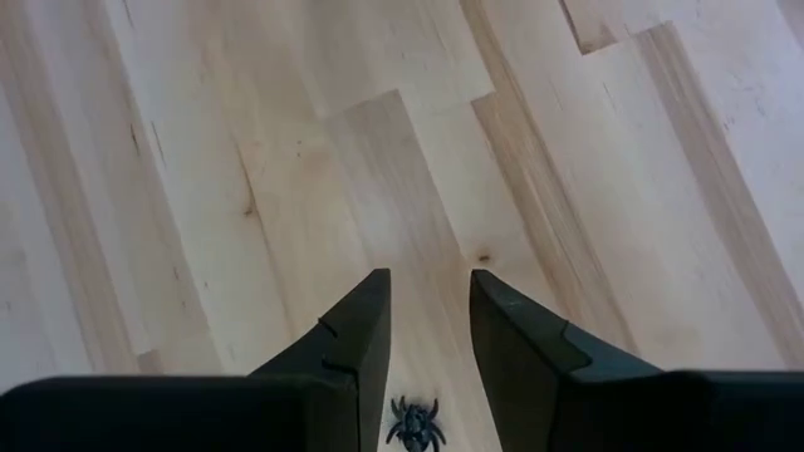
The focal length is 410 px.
Is the fingertip distance to the small black toy spider near <413, 423> shorter than 20 cm? Return a boolean.
=> True
